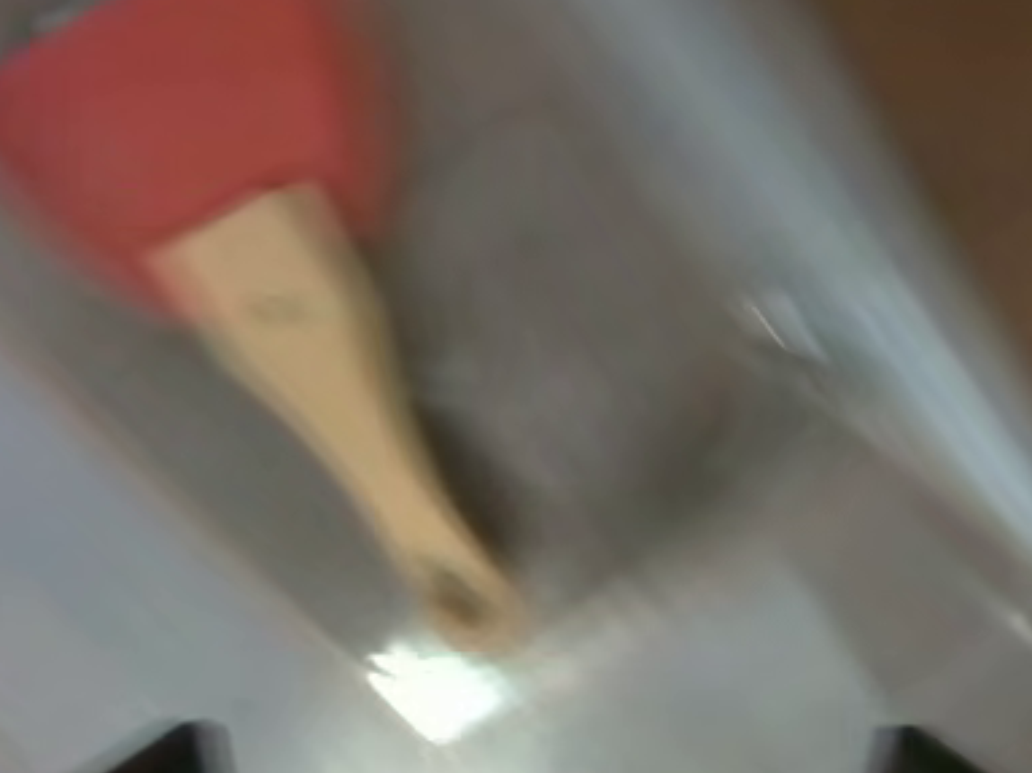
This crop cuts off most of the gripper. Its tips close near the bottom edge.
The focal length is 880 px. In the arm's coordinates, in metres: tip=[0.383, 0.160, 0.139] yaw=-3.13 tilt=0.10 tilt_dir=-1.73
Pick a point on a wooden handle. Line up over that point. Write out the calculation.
Wooden handle: pixel (262, 270)
Where the gripper would land: (533, 393)
Gap right in the picture: about -0.065 m
Gap up in the picture: about 0.035 m
Picture right, in the arm's axes = (cos(yaw), sin(yaw)) = (cos(-3.13), sin(-3.13)) = (-1.000, -0.012)
Picture up, in the arm's axes = (-sin(yaw), cos(yaw)) = (0.012, -1.000)
Move = gap right * picture right + gap up * picture up = -0.065 * (-1.000, -0.012) + 0.035 * (0.012, -1.000) = (0.065, -0.034) m
Goal = tip + move = (0.383, 0.160) + (0.065, -0.034) = (0.448, 0.126) m
Length of the move = sqrt(0.065^2 + (-0.034)^2) = 0.073 m
Lined up before the move (within 0.02 m)? 0.073 >= 0.02, so no
